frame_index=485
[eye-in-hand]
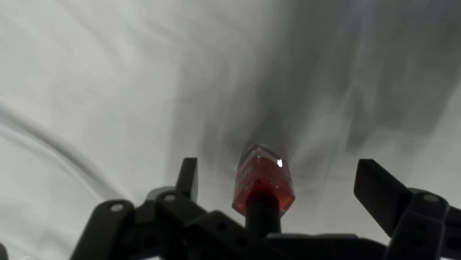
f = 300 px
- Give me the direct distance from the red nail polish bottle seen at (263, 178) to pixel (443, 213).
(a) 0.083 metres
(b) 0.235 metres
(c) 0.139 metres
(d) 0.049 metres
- a
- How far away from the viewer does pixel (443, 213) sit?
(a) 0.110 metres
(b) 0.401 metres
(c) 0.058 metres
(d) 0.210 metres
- a
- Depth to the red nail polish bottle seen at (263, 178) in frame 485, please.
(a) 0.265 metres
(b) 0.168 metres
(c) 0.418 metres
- b
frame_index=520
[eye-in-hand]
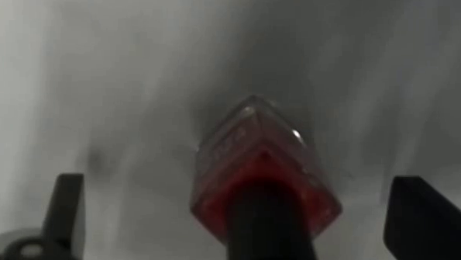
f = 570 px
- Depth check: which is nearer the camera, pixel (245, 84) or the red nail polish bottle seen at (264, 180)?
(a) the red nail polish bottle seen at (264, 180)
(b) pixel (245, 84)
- a
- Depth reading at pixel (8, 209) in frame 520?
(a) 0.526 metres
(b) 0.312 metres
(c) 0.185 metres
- c
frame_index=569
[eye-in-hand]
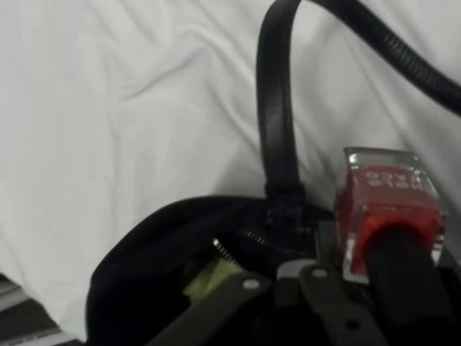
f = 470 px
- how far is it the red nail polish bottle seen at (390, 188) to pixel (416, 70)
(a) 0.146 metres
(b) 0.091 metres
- a
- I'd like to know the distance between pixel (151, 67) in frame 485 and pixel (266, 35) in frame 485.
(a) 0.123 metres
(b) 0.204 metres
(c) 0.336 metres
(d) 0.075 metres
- d
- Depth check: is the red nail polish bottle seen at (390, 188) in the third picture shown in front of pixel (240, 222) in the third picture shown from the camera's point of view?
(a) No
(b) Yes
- b
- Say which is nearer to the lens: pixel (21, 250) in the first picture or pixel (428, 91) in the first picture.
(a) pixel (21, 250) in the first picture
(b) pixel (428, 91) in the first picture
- b
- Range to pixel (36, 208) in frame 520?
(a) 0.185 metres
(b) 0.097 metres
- a
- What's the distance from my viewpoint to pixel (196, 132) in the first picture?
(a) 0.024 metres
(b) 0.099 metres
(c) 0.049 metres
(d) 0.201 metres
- d
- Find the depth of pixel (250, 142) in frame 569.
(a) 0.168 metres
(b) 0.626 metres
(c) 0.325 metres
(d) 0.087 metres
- c
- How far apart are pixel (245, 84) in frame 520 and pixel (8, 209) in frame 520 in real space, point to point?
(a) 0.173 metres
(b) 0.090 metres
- b
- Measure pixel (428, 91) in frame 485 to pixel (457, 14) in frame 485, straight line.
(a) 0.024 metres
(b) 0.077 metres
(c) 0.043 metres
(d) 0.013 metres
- c
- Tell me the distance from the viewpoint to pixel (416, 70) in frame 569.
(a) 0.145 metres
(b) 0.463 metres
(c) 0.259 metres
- c
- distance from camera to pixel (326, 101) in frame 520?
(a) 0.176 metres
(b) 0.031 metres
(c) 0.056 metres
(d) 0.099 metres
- a
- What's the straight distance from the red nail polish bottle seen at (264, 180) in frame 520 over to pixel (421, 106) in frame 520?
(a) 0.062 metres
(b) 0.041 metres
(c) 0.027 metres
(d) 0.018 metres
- a
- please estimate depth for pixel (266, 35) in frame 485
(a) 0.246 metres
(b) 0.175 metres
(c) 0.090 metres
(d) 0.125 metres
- b
